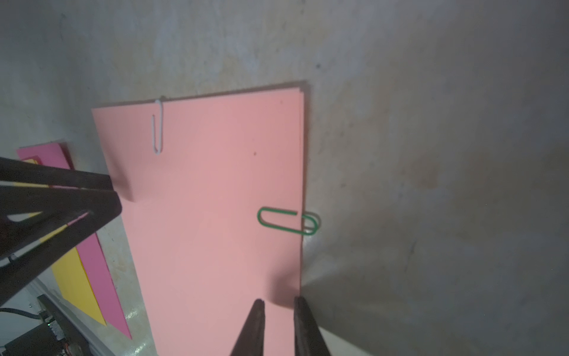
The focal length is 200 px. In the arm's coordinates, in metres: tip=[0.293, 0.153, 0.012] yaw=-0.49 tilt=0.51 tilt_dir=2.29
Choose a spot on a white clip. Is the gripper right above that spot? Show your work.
White clip: at (157, 126)
Spot straight below the gripper: (283, 302)
Error right in the picture ≈ -0.073 m
Error up in the picture ≈ 0.075 m
Picture right, in the arm's axes = (cos(yaw), sin(yaw)) = (cos(-0.49), sin(-0.49)) = (0.882, -0.471)
Picture up, in the arm's axes = (-sin(yaw), cos(yaw)) = (0.471, 0.882)
Move = error right × picture right + error up × picture up = -0.073 × (0.882, -0.471) + 0.075 × (0.471, 0.882) = (-0.029, 0.101) m
Target = tip + move = (0.293, 0.153) + (-0.029, 0.101) = (0.264, 0.254) m
Length of the move = √((-0.029)² + 0.101²) = 0.105 m
Lined up (within 0.02 m)? 0.105 ≥ 0.02, so no
